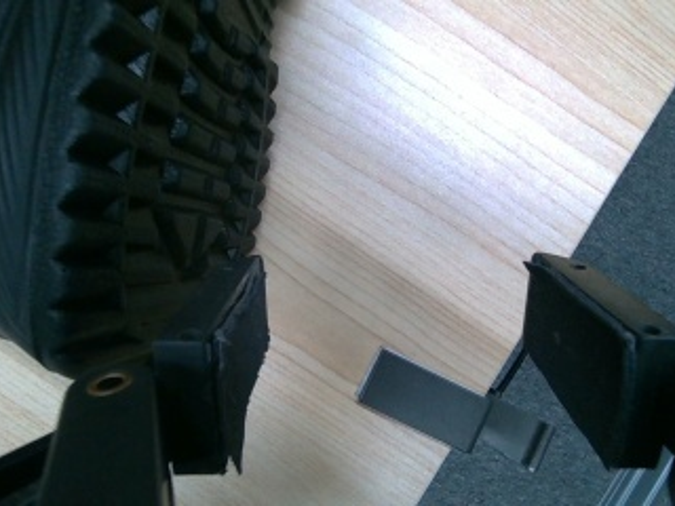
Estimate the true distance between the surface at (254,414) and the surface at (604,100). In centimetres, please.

17.6

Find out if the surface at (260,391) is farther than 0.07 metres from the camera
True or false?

True

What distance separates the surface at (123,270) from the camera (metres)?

0.095

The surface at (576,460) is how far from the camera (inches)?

30.0

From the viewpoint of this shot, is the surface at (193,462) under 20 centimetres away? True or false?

True

